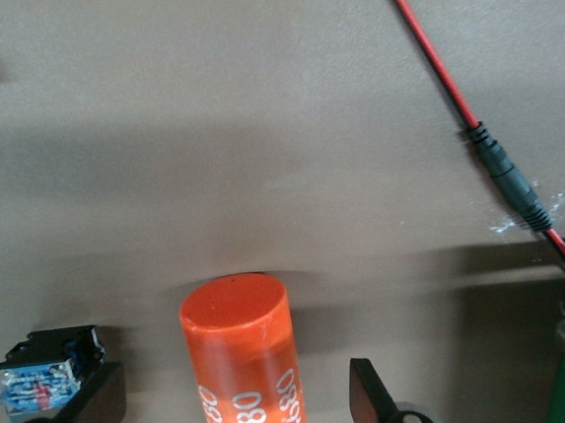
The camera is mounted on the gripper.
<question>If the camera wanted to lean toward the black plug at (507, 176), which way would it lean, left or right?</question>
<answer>right</answer>
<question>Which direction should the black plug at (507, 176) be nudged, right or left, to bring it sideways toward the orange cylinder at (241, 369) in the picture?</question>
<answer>left</answer>
